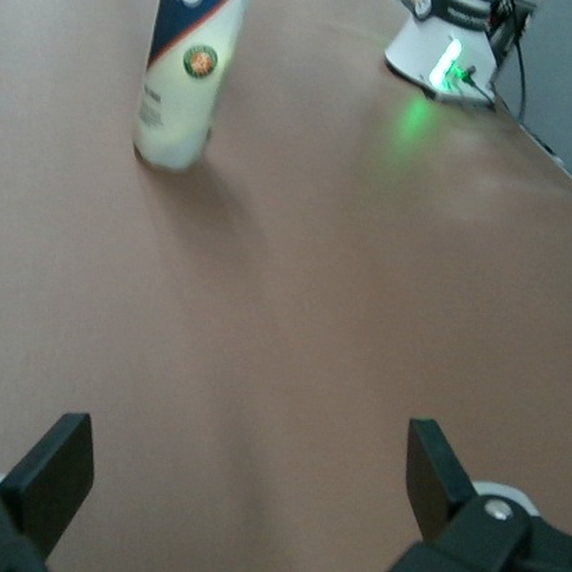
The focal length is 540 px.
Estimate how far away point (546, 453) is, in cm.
42.3
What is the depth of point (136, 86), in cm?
62.5
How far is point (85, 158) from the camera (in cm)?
49.8
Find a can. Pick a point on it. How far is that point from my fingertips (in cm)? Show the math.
Where the fingertips would meet: pixel (251, 448), depth: about 16.4 cm
Can: pixel (191, 43), depth: about 44.2 cm
Forward = object depth - fingertip depth = 44.2 - 16.4 = 27.8 cm
Right of the fingertips: about -6.7 cm
Down from the fingertips: about -22.9 cm
Distance = sqrt(forward^2 + right^2 + down^2) = sqrt(27.8^2 + (-6.7)^2 + (-22.9)^2) = 36.6 cm
